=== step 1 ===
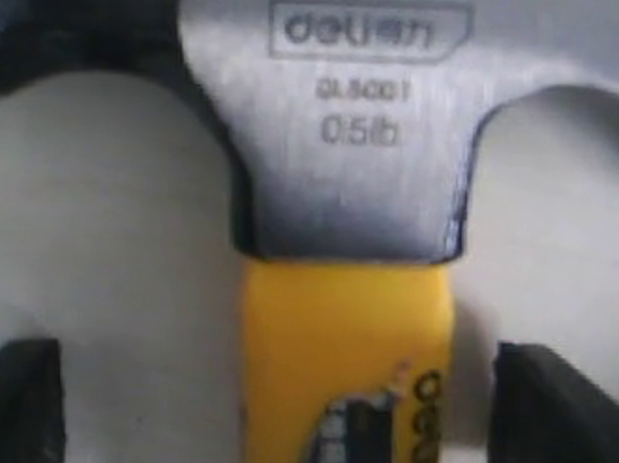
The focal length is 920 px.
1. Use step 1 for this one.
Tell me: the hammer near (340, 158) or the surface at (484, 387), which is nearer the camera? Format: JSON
{"value": "hammer near (340, 158)"}
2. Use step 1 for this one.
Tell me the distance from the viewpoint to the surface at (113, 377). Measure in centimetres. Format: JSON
{"value_cm": 12.5}
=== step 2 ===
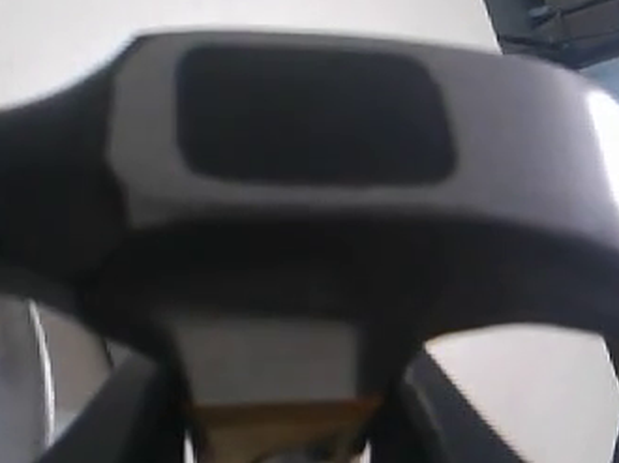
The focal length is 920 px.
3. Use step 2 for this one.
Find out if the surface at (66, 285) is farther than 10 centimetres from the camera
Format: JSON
{"value": false}
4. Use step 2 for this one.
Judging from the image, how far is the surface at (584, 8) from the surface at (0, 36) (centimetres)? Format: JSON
{"value_cm": 379.4}
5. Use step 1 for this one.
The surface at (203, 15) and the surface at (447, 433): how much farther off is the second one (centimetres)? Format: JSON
{"value_cm": 4.4}
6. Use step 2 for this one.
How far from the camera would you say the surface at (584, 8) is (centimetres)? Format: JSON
{"value_cm": 382.3}
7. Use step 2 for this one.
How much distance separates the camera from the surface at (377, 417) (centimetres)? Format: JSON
{"value_cm": 11.2}
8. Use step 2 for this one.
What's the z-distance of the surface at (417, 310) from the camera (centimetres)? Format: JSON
{"value_cm": 7.0}
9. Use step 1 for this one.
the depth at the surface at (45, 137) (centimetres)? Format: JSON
{"value_cm": 11.4}
